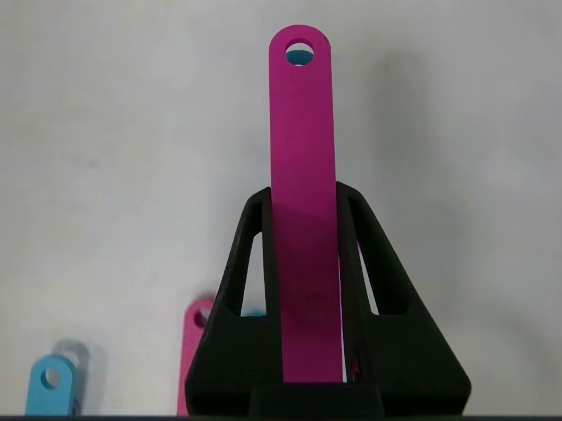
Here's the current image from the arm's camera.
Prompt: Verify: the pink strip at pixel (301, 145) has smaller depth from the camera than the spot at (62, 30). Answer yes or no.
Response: yes

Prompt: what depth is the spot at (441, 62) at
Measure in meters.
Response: 0.174 m

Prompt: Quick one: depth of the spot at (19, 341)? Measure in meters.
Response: 0.180 m

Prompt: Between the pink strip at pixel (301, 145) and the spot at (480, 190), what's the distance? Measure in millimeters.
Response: 95 mm

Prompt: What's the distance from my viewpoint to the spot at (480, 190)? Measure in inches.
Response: 6.7 in

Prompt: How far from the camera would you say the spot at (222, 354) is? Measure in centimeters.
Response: 7.8 cm

